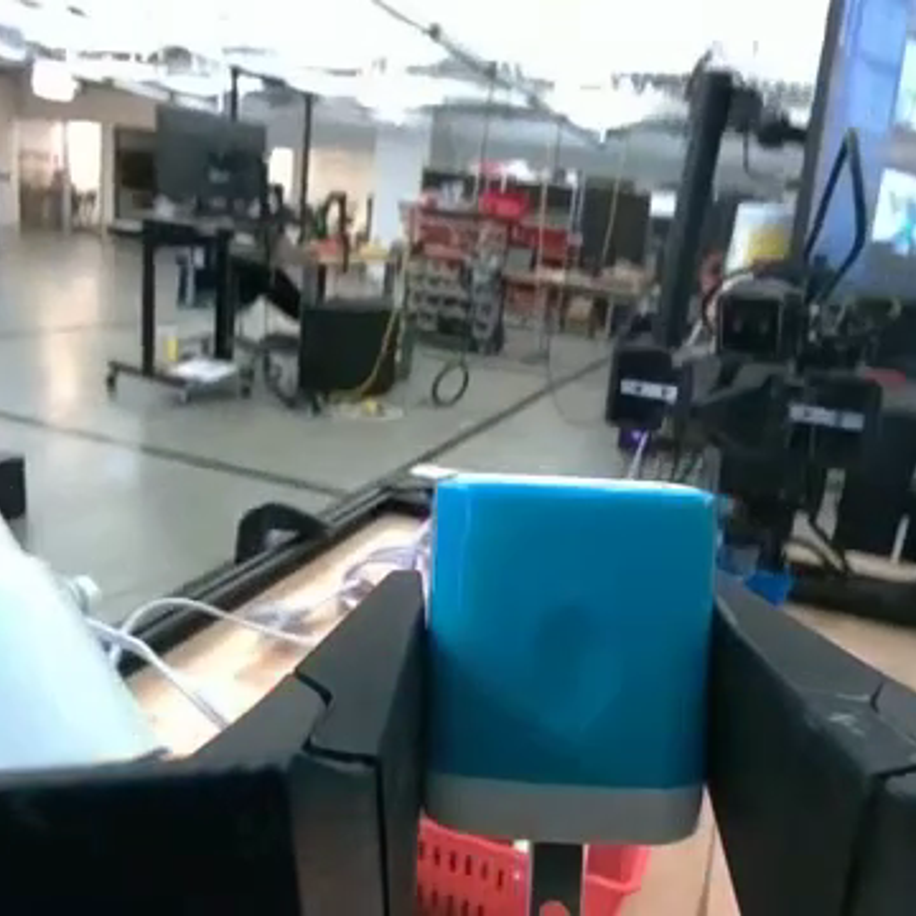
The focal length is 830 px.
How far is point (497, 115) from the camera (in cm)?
509.0
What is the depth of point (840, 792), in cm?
6.6
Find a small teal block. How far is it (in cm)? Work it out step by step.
Location: (568, 655)
Opposite edges: (560, 842), (575, 478)
Span in the image = √((575 - 560)² + (842 - 478)²) = 364 px
Physical span ≈ 3.8 cm
Distance from the camera = focal length × physical span / span in the image = 830 × 3.8 / 364 = 8.7 cm
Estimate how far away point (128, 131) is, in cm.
523.1
